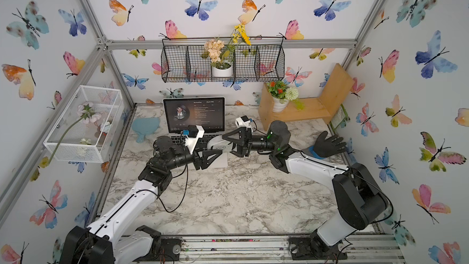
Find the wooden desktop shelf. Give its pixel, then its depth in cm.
(294, 110), 109.4 cm
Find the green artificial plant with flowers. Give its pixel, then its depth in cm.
(279, 89), 97.6 cm
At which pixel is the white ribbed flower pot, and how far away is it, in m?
(277, 107), 1.055 m
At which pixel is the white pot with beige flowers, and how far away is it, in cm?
(220, 55), 84.9 cm
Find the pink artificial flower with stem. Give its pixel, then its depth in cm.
(86, 113), 72.4 cm
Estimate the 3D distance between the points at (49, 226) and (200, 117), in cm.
70.2
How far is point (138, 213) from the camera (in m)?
0.513
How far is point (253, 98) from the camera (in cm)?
120.9
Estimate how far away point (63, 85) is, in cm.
75.2
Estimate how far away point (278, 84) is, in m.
0.979
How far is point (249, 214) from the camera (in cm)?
83.7
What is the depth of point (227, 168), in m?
0.970
